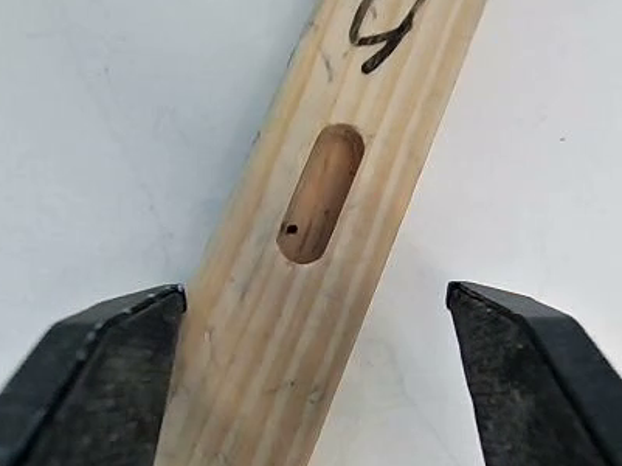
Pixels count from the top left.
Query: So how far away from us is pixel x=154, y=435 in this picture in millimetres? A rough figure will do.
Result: 83
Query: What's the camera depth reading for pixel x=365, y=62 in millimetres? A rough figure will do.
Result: 116
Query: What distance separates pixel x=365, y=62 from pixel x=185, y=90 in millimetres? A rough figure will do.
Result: 44
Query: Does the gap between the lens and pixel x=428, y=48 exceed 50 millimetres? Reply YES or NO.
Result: YES.
